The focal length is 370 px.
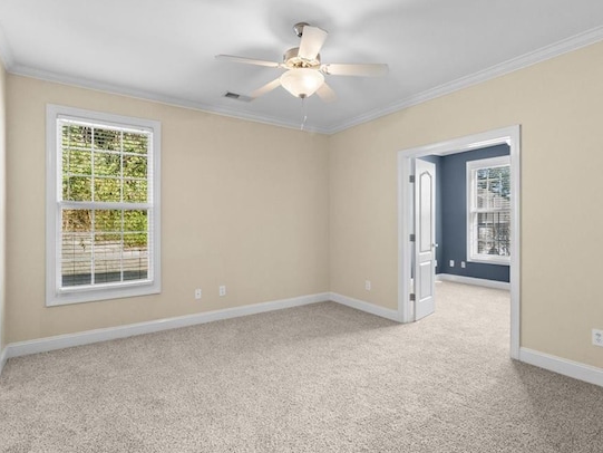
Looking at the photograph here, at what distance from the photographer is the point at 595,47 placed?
9.04 feet

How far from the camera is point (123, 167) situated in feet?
13.1

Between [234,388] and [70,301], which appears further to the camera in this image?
[70,301]

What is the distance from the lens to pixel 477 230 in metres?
7.17

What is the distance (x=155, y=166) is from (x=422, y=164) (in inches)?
124

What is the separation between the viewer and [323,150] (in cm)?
554

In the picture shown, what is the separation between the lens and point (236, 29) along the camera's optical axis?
273 centimetres

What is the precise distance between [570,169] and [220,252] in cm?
363

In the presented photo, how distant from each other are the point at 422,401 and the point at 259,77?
311 cm

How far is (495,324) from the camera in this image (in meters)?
4.40

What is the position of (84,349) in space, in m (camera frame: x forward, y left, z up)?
(3.58, 2.06, -1.17)

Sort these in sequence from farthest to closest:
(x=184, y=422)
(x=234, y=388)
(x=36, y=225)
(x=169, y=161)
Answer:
(x=169, y=161) → (x=36, y=225) → (x=234, y=388) → (x=184, y=422)

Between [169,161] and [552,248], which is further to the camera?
[169,161]

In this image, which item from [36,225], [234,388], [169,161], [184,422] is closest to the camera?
[184,422]

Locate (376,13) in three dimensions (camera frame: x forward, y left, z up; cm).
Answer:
(252, -50, 143)

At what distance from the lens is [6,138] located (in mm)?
3338

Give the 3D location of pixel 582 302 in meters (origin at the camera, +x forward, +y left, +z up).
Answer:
(2.84, -2.17, -0.59)

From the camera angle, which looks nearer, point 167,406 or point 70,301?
point 167,406

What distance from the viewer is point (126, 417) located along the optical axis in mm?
2351

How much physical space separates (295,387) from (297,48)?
2444 mm

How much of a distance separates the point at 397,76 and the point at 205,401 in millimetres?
3245

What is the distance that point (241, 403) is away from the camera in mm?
2523

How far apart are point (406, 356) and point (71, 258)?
3.35 metres
